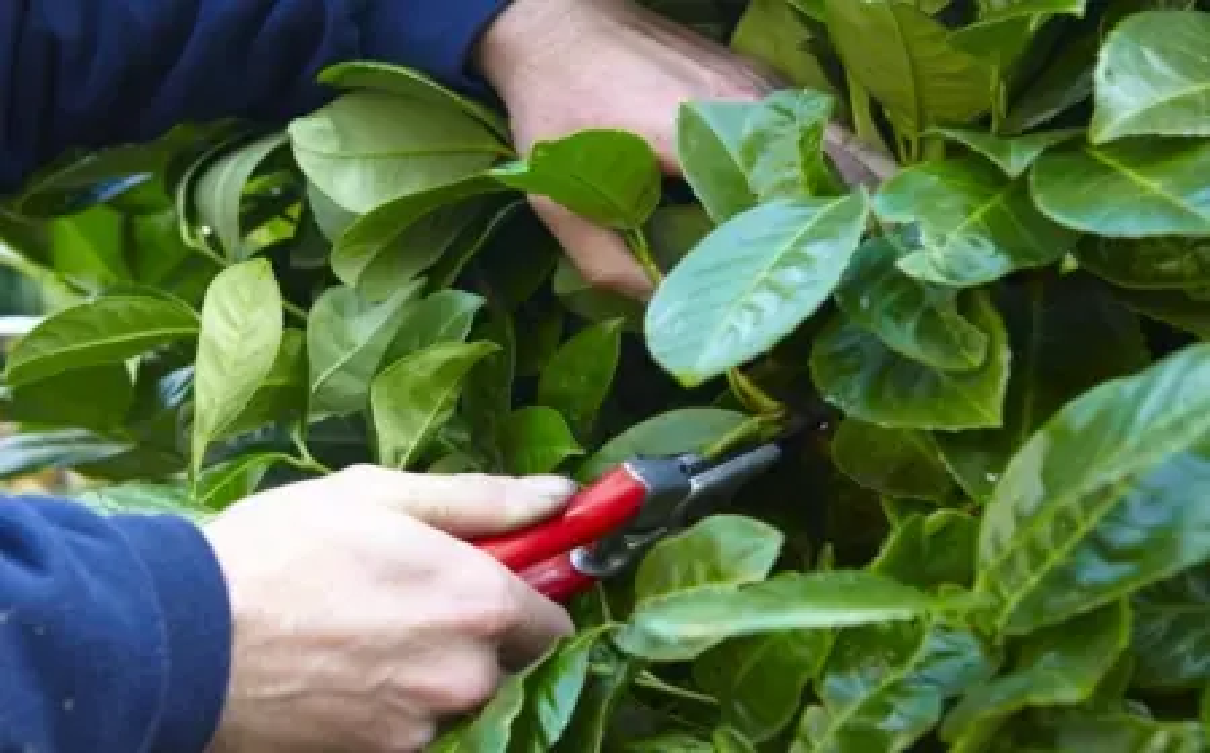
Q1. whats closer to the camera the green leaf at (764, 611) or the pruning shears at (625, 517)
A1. green leaf

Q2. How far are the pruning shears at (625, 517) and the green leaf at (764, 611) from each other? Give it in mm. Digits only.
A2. 192

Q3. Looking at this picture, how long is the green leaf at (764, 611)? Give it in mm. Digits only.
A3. 116

